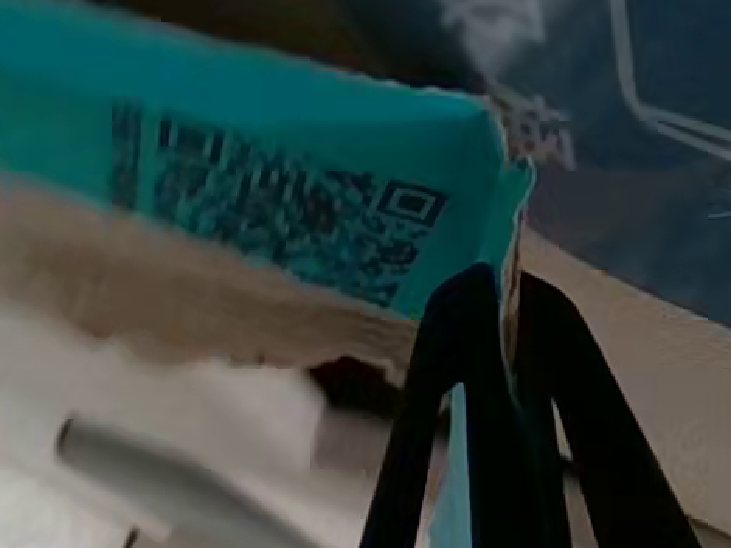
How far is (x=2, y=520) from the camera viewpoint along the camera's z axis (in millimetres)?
967

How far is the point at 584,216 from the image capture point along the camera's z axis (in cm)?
13.2

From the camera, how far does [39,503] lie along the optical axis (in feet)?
3.301

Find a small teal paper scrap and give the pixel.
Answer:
(225, 160)

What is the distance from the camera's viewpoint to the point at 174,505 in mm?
902

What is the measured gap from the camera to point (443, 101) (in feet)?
0.398

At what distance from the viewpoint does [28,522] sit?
99.8 cm
